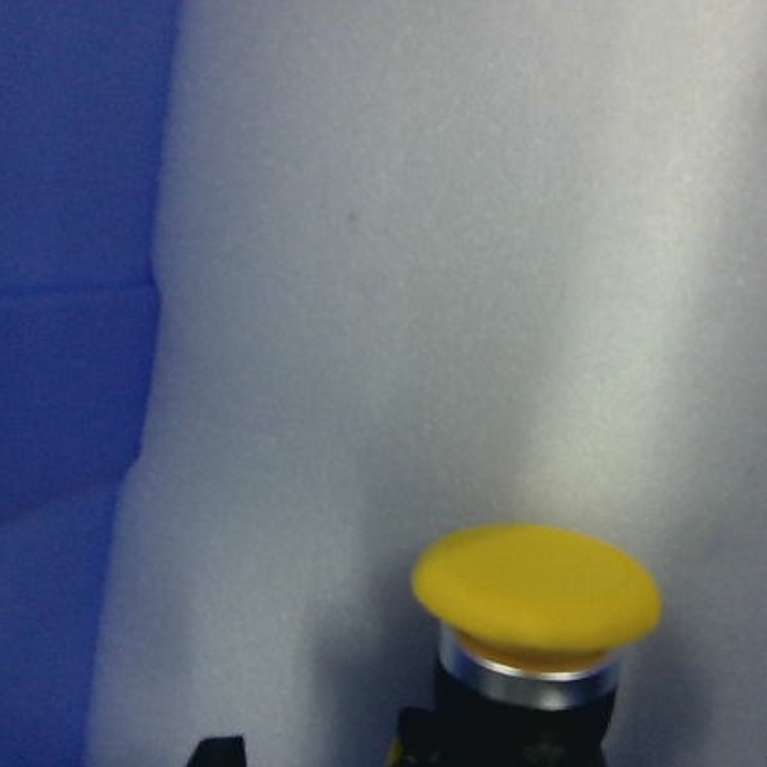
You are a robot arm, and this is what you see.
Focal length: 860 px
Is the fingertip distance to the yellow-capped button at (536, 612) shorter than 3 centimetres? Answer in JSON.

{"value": false}

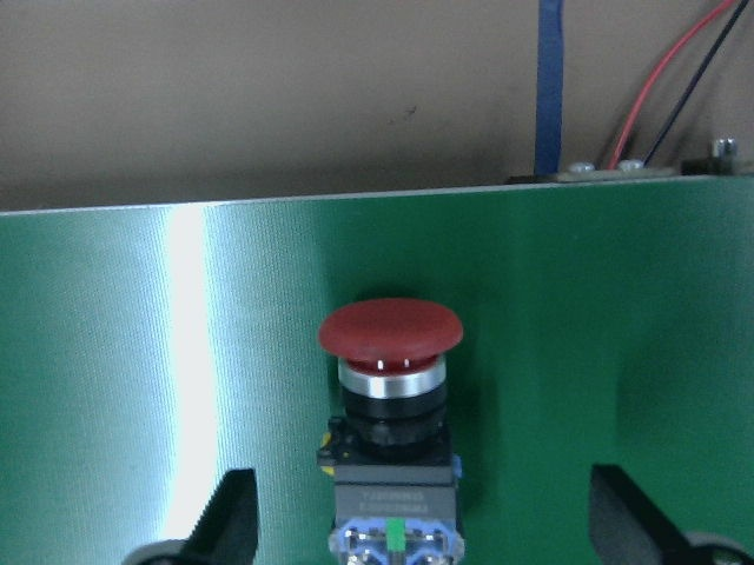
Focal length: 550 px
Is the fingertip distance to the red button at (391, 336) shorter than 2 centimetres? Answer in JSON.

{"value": false}

